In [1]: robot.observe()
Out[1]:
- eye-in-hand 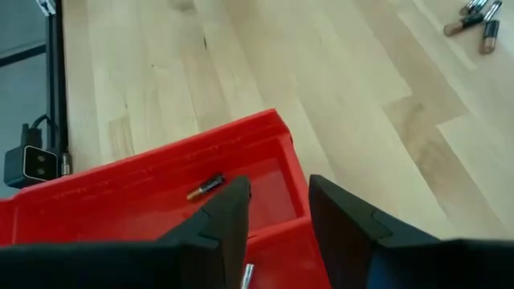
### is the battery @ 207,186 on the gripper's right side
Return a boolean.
False

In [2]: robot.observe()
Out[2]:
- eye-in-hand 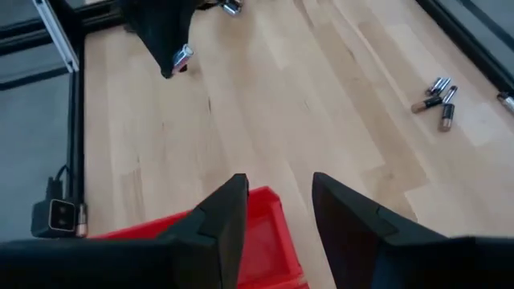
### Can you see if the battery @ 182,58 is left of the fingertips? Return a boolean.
True

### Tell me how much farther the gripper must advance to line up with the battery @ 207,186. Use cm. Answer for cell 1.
17.6 centimetres or so.

